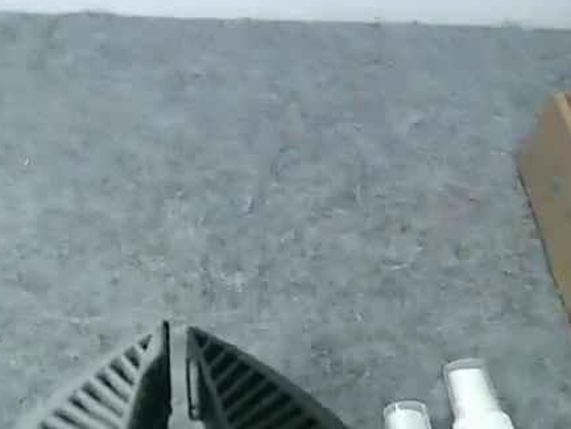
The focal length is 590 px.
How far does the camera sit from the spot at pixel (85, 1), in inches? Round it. I'd estimate 16 inches.
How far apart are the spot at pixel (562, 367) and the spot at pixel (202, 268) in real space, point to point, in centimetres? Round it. It's about 16 centimetres.
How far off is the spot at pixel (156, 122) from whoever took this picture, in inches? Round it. Roughly 13 inches.
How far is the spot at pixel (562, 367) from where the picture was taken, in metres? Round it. The depth is 0.25 metres.
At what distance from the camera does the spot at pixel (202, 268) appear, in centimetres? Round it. Maybe 27 centimetres.
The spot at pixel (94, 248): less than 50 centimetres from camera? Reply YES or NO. YES
